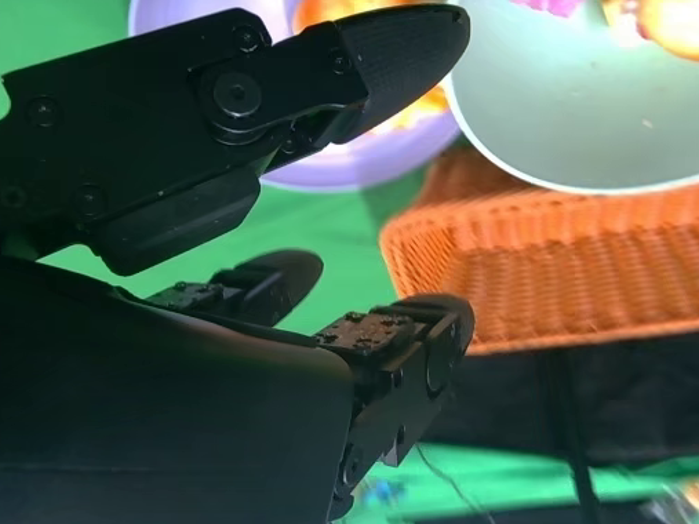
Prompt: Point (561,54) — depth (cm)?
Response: 30.2

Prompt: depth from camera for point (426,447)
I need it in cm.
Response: 83.7

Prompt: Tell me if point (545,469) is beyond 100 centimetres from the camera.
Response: nope

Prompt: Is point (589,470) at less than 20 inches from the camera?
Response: nope

